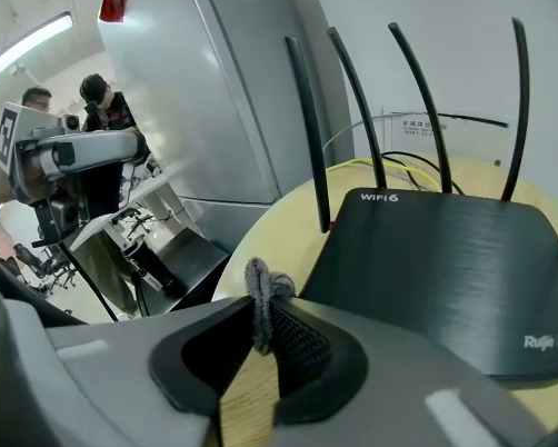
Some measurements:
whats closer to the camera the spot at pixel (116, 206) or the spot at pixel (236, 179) The spot at pixel (116, 206) is closer to the camera.
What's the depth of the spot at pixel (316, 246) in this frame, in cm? About 19.8 cm from the camera.
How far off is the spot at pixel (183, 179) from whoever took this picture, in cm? Roughly 50.1 cm from the viewpoint.
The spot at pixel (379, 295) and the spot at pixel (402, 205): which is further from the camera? The spot at pixel (402, 205) sits farther back.
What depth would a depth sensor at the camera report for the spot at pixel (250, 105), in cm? The spot at pixel (250, 105) sits about 26.6 cm away.
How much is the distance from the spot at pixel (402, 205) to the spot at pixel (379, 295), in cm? The distance is about 10.0 cm.
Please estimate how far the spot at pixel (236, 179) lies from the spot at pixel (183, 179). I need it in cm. About 26.2 cm, straight-line.
